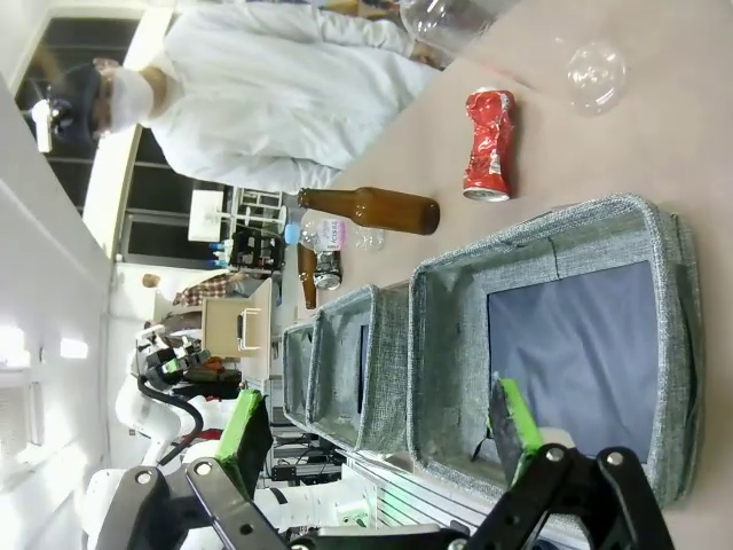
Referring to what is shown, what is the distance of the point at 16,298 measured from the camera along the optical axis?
2.13 m

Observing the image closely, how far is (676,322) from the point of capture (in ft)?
0.65

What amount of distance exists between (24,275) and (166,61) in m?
2.65

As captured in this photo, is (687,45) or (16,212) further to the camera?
(16,212)

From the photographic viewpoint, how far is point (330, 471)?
7.861 feet

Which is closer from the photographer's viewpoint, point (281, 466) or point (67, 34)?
point (281, 466)

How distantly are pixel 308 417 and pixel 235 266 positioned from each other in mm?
3963

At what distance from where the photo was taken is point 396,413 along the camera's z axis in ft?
1.60

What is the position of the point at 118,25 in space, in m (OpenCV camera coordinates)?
(-2.753, -2.848, 3.364)

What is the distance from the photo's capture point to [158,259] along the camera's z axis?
4746 mm

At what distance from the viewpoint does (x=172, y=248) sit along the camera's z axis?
192.57 inches

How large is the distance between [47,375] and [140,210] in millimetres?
2789

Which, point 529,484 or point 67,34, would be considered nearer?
point 529,484

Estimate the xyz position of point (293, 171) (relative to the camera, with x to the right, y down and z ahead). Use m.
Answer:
(-0.161, -0.245, 0.883)

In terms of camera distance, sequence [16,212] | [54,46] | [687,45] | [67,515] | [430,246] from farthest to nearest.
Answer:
[54,46] > [67,515] > [16,212] > [430,246] > [687,45]

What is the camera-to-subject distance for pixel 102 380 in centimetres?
420.4

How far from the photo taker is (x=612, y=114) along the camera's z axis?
30.4 centimetres

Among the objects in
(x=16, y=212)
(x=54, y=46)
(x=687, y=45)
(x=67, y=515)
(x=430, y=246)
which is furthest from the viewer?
(x=54, y=46)

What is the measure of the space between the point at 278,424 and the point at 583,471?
8.142 feet

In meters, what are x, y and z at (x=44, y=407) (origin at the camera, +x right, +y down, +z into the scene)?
(-2.508, 0.972, 2.415)

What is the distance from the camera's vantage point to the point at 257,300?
7.917 feet

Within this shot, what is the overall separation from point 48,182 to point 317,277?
9.892 ft

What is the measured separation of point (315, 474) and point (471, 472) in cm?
225.5
